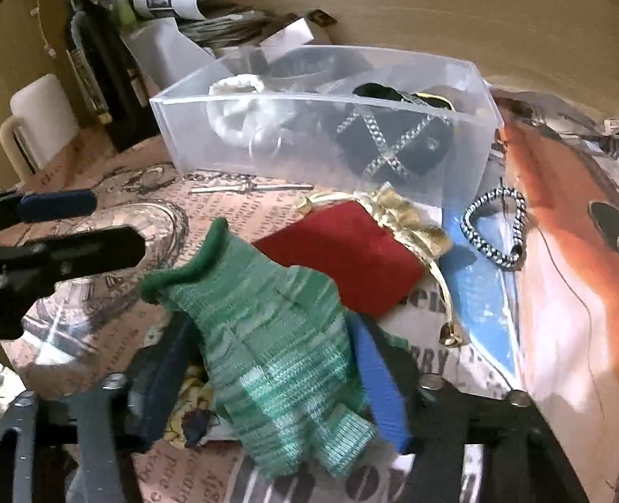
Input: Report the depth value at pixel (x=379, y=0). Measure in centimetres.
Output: 28.6 centimeters.
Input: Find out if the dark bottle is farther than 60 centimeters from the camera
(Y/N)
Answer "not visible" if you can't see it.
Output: N.
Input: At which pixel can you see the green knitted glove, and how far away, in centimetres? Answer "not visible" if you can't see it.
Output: (x=274, y=354), 9.7 centimeters
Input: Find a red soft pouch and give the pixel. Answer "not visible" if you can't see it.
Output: (x=352, y=251)
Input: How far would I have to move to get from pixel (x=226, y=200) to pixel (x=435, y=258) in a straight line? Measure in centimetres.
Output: 14.6 centimeters.
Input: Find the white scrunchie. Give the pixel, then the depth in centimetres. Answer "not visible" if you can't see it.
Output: (x=238, y=106), 18.6 centimeters
